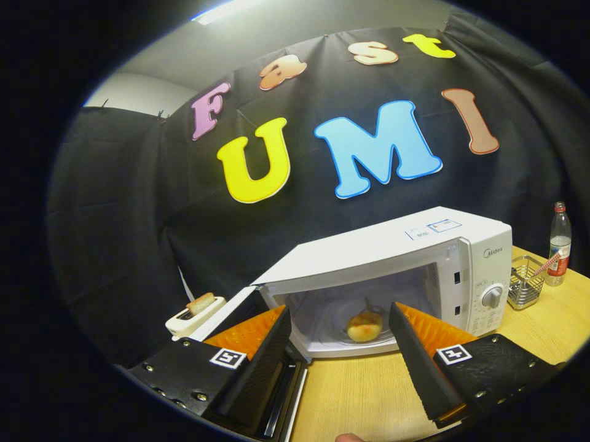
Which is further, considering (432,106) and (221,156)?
(221,156)

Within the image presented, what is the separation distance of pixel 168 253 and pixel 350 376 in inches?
36.22

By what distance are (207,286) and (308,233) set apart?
549mm

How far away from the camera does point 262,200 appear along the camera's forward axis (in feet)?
2.266

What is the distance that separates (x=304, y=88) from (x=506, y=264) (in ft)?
2.726

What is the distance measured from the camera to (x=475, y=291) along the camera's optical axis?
0.157 m

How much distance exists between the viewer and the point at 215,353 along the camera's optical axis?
2.84 inches

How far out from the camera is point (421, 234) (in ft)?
0.781

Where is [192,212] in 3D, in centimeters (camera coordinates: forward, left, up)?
(79.1, 44.7, 4.7)

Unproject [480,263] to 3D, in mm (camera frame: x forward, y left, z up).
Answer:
(152, -207, -55)

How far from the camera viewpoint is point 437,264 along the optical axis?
182 millimetres

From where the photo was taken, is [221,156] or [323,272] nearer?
[323,272]

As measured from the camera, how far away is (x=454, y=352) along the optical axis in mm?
49

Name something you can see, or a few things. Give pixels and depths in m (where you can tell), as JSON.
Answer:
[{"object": "white microwave", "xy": [408, 270]}, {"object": "wire basket", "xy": [525, 282]}, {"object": "bottle", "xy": [559, 242]}, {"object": "wooden desk", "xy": [555, 319]}, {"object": "toaster", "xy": [193, 314], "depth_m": 0.397}, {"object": "food", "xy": [364, 325], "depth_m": 0.292}]

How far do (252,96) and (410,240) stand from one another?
2.879ft

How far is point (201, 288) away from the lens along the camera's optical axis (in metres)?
0.814

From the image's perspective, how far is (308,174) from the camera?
631 millimetres

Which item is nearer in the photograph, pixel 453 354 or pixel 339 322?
pixel 453 354
